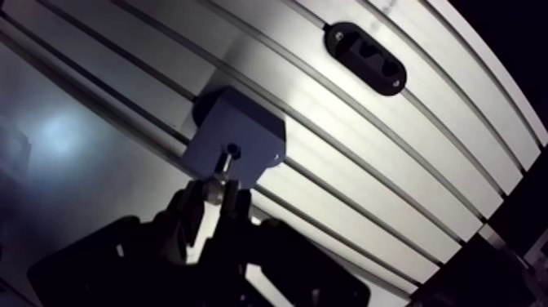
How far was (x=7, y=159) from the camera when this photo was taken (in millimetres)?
371

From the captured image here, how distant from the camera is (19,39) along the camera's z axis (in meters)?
0.312

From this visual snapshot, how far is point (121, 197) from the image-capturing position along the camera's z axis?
386 millimetres

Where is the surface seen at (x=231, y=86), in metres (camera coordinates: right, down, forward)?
(-0.043, -0.083, 0.335)

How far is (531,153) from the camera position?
1.151 feet

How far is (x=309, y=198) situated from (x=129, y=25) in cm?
30.3

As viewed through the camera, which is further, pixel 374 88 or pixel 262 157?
pixel 374 88

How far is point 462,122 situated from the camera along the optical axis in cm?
34.0

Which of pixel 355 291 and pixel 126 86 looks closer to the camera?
pixel 355 291

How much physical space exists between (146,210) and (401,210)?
0.341m

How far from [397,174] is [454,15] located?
0.212 m

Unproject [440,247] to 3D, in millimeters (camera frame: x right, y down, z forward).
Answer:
(260, 131, 414)

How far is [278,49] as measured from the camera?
0.327m

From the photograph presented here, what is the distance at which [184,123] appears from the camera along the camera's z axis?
13.99 inches

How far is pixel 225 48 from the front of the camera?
12.64 inches

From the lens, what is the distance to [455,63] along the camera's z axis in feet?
1.027

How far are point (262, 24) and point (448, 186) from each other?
0.320 meters

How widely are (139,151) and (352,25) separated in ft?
0.935

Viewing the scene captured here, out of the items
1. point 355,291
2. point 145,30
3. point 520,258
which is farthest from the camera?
point 520,258

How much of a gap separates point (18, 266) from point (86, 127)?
410mm

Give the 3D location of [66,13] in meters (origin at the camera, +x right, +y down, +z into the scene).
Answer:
(-0.262, -0.190, 0.304)

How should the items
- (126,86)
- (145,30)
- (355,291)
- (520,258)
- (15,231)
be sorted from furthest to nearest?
(520,258) > (15,231) > (126,86) > (145,30) > (355,291)
